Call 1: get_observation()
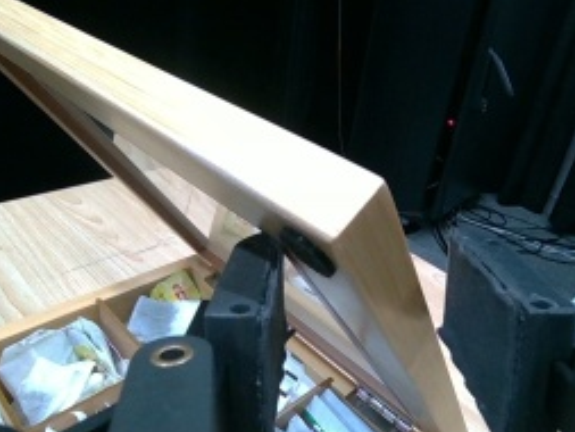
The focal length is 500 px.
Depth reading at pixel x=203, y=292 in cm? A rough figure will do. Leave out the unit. 35
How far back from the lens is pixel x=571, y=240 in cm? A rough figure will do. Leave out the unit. 196
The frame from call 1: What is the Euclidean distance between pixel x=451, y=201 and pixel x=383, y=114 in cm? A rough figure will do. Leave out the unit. 45
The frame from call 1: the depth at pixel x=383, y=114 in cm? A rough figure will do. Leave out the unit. 172
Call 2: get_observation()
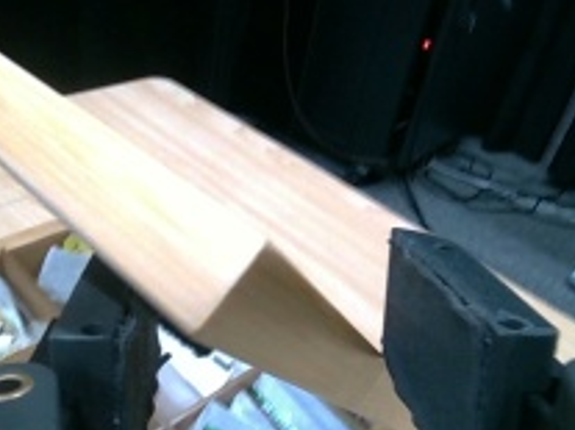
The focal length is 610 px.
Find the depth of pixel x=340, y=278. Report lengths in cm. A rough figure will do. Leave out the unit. 46
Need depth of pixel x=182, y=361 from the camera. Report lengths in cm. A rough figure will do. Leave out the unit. 27
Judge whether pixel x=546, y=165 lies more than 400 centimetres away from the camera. no
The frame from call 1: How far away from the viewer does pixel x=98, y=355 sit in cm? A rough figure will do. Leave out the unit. 28
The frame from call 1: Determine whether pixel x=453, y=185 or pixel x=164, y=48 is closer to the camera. pixel x=164, y=48
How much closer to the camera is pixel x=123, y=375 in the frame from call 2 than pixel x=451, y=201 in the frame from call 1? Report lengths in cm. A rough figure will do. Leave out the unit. 181
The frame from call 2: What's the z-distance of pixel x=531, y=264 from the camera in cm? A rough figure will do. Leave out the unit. 172
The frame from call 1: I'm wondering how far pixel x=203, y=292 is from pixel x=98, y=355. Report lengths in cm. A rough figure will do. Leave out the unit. 9
